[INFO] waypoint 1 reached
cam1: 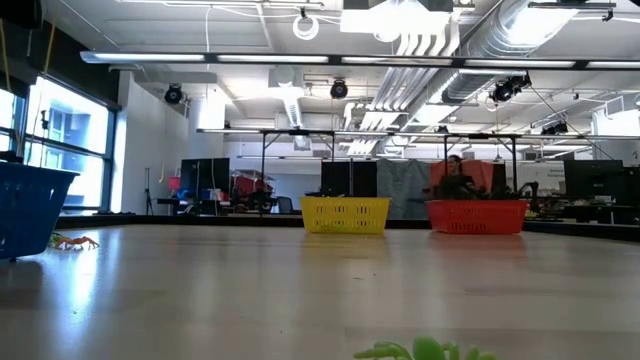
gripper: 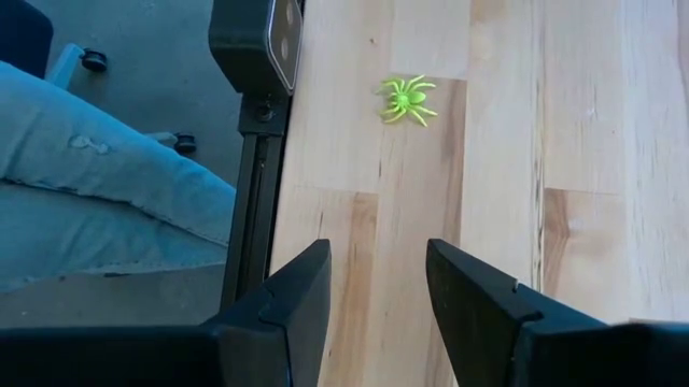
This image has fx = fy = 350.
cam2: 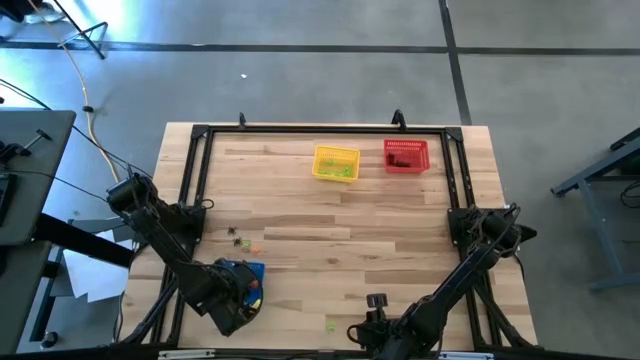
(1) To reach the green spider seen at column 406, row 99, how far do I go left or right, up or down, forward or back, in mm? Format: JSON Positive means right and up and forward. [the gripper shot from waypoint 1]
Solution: {"right_mm": 18, "up_mm": 37, "forward_mm": 99}
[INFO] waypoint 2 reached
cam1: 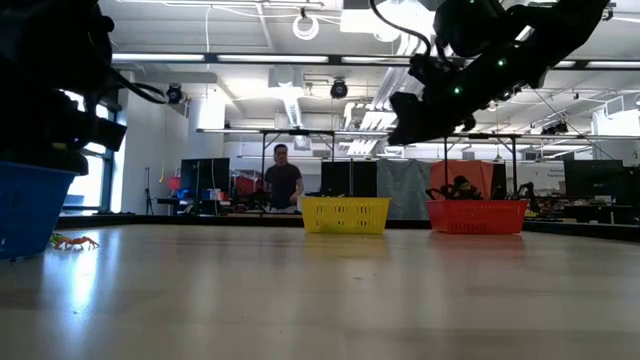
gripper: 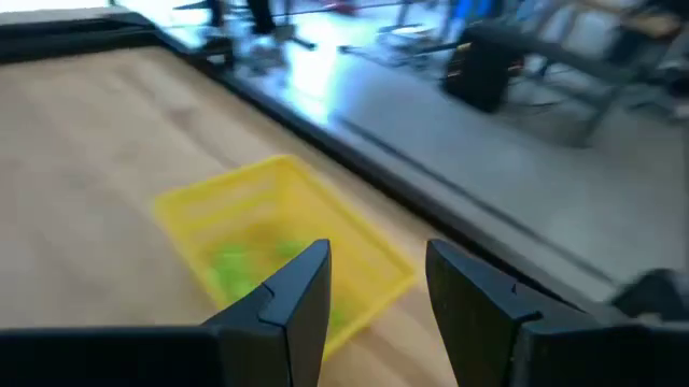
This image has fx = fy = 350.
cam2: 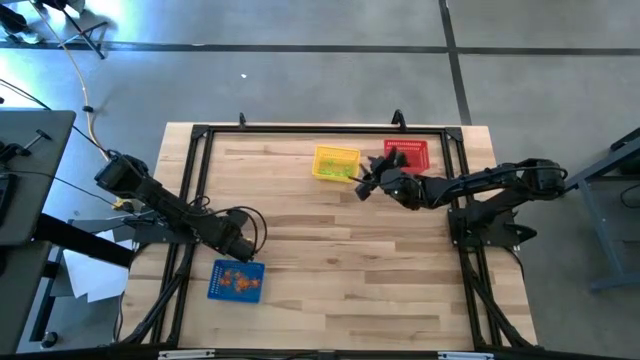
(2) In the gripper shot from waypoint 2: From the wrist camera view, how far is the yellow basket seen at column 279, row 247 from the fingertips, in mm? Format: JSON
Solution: {"result_mm": 192}
